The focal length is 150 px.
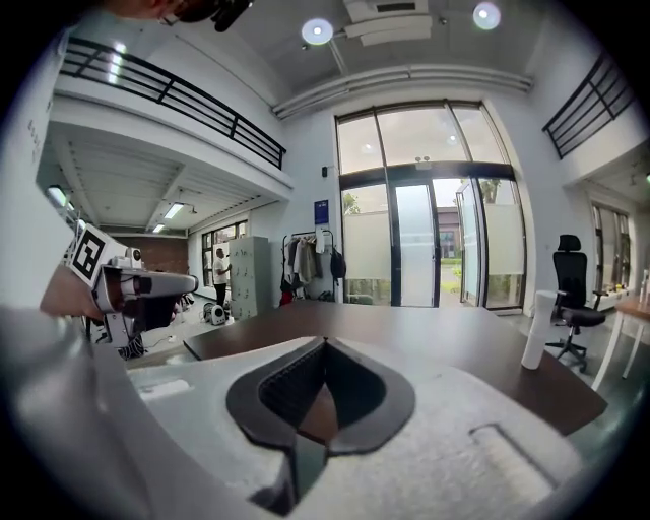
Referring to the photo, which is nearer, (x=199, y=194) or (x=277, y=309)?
(x=277, y=309)

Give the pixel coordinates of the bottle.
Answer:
(535,328)

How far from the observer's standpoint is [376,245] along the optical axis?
8.857 feet

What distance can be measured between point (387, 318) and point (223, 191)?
372.2cm

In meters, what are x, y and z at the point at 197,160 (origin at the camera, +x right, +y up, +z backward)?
(-1.583, 1.251, -1.342)

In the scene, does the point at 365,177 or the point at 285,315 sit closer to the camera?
the point at 285,315

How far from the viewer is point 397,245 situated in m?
2.50

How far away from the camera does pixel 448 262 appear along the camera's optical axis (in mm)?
2492

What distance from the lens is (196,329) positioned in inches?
92.78

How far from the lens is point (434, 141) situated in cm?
209.3

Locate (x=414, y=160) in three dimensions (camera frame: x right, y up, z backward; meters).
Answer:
(1.577, 1.842, -2.254)

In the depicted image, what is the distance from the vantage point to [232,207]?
3.72m

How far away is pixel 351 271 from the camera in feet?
9.55

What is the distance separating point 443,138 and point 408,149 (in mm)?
756

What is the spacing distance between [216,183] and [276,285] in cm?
241.6

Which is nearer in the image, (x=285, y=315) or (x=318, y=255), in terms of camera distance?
(x=285, y=315)

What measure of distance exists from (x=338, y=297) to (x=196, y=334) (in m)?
2.73

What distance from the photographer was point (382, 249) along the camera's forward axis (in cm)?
265.9
